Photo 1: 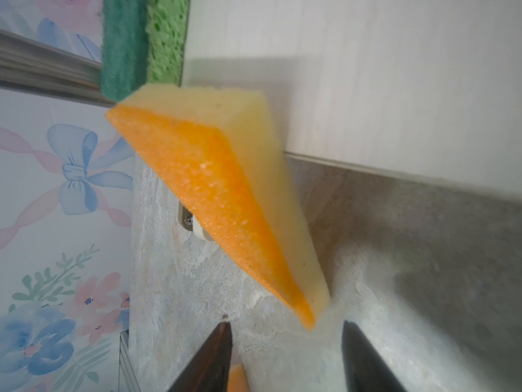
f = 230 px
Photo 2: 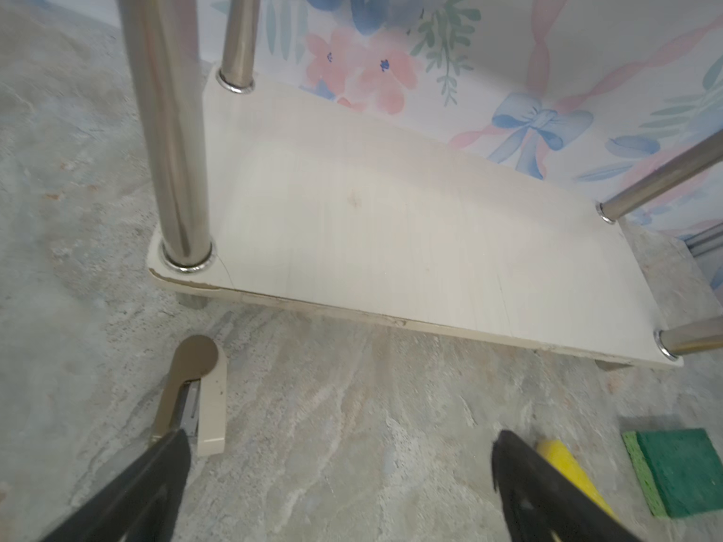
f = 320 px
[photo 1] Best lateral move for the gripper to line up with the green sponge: left.
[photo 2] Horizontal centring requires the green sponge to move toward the left.
